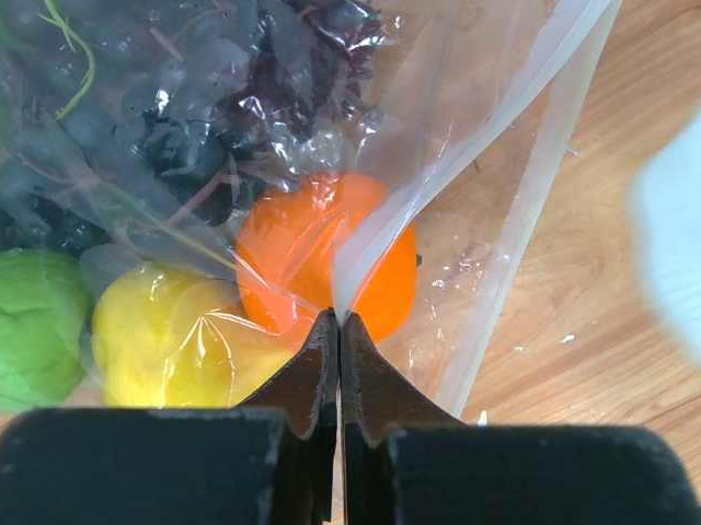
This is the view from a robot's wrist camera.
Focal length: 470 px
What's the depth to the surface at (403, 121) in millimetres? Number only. 202
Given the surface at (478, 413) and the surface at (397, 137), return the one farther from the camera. surface at (478, 413)
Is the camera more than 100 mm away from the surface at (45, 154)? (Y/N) Y.
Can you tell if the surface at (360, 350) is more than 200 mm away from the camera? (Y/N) N.
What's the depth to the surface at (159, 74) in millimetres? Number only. 163
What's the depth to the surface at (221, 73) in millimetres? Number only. 162
